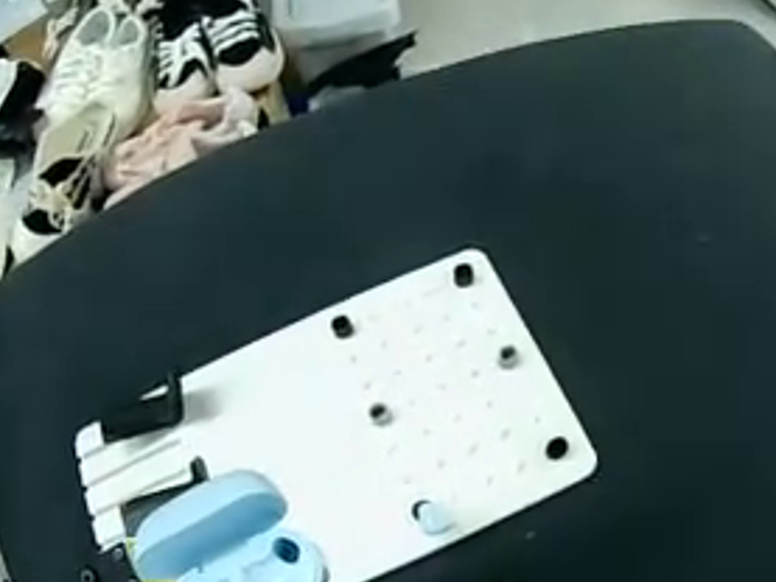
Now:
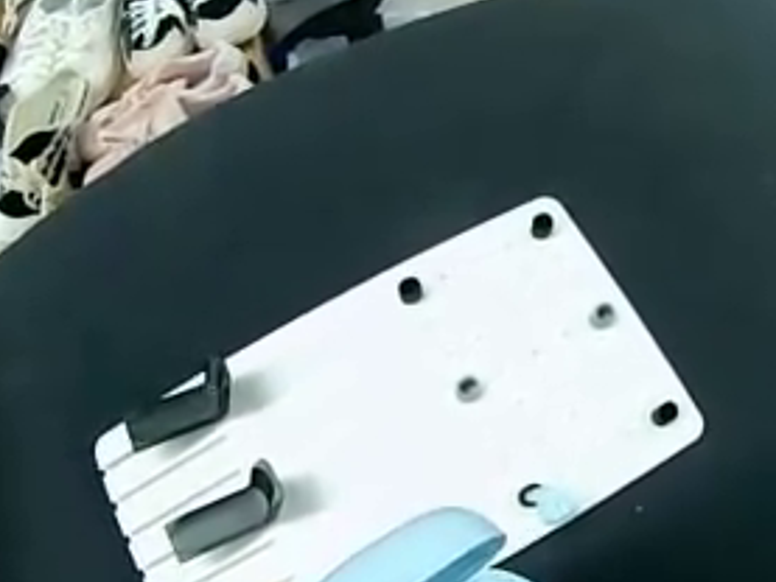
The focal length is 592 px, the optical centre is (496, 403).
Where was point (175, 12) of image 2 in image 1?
[198, 56]
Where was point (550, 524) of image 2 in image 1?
[438, 539]
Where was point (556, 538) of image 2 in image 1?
[447, 553]
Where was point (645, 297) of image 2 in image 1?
[554, 343]
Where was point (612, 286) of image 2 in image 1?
[523, 332]
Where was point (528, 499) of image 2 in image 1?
[417, 514]
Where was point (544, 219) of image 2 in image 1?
[465, 269]
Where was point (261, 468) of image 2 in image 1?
[198, 466]
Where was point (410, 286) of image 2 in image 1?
[341, 323]
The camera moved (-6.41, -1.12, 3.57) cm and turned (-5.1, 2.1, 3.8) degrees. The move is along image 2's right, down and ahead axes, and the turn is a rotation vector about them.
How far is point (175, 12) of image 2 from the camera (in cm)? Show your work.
Same point in image 1: (198, 56)
Lens distortion: too large to triangulate
Depth ~ 59.2 cm
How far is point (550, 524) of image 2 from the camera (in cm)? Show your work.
Same point in image 1: (438, 539)
Lens distortion: small
Corrected for the turn = (438, 539) rotated by (5.1, -2.1, -3.8) degrees = (424, 489)
Parallax in x = 424 - 550 = -126 px
Pixels from centre = 424 - 496 = -72 px
Depth = (focal length * move right - pixels from centre * move ahead) / parallax = (592 * (-6.41) - (-72) * 3.57) / (-126) = (-3794.72 - (-257.04)) / (-126) = -3537.68 / (-126) = 28.1 cm
